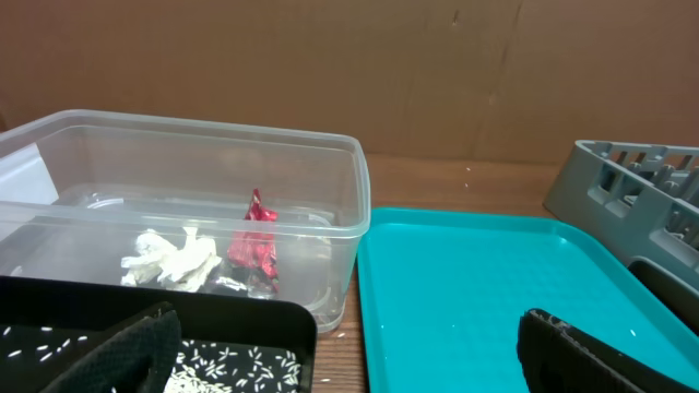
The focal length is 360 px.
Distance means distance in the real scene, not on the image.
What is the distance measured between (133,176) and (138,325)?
0.383 metres

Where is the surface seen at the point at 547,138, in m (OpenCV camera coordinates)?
(0.360, -0.109, 0.644)

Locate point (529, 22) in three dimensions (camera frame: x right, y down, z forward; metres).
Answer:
(0.275, -0.270, 0.542)

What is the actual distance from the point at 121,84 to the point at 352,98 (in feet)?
1.182

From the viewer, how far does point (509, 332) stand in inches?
12.22

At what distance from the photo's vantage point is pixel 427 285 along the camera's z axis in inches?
13.85

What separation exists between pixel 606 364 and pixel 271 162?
0.366 meters

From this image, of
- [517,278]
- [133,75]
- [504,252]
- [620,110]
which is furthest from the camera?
[620,110]

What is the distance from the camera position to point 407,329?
30.2 cm

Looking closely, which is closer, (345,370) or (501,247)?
(345,370)

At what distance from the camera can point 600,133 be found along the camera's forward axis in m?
0.650

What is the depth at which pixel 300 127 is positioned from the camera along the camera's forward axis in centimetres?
60.0

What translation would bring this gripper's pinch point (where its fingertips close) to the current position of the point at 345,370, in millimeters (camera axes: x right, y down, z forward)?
(-3, 96, 169)

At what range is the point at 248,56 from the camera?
537 mm

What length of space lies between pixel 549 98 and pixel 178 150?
588 mm

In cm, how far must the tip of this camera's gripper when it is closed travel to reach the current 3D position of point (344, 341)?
20.9

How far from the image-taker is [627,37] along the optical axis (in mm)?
567

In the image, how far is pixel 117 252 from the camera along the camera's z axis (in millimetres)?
246

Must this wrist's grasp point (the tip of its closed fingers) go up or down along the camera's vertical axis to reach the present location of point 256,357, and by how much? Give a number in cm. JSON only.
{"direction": "down", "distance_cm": 8.4}

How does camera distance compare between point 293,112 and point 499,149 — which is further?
point 499,149

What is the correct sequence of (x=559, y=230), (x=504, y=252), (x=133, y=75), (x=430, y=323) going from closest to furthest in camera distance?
(x=430, y=323), (x=504, y=252), (x=559, y=230), (x=133, y=75)

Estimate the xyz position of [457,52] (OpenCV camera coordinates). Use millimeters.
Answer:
(167, -228, 556)

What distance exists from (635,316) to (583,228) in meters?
0.148

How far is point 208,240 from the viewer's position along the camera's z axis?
24.3 cm

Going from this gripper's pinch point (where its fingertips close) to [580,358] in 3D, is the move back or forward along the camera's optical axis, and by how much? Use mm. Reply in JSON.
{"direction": "back", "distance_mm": 24}

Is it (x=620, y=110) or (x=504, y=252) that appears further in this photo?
(x=620, y=110)

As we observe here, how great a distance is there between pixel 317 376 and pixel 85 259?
0.185 m
